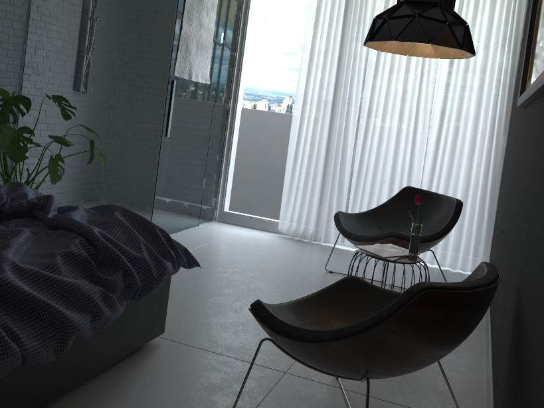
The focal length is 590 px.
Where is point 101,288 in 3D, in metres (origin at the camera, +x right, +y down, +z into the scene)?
(-0.59, 0.29, 2.08)

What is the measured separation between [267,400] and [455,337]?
866 millimetres

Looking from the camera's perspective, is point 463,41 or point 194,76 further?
point 194,76

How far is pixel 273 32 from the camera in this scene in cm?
541

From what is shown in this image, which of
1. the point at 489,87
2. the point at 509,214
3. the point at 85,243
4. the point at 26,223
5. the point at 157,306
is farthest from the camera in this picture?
the point at 489,87

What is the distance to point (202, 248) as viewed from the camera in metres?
4.66

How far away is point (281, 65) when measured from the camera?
17.8 ft

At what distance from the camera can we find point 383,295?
255cm

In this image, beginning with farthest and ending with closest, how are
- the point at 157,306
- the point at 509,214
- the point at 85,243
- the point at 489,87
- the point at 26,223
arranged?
the point at 489,87
the point at 509,214
the point at 157,306
the point at 26,223
the point at 85,243

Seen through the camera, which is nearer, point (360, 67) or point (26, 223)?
point (26, 223)

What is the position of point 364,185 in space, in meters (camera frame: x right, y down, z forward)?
(0.82, -0.16, 5.14)

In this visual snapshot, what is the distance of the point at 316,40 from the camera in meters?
5.15

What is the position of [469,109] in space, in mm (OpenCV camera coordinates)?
(1635, -778, 4773)

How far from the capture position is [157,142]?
453 cm

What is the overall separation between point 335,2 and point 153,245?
3.40 meters

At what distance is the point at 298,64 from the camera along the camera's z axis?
17.6 feet

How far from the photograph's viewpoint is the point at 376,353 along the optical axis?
1861 mm

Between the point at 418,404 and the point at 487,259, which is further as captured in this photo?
the point at 487,259

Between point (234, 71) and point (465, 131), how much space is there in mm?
2184

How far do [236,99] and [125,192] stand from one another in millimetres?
1499

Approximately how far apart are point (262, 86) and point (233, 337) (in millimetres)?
3069

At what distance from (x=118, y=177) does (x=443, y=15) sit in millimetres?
2851

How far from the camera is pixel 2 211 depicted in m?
2.57
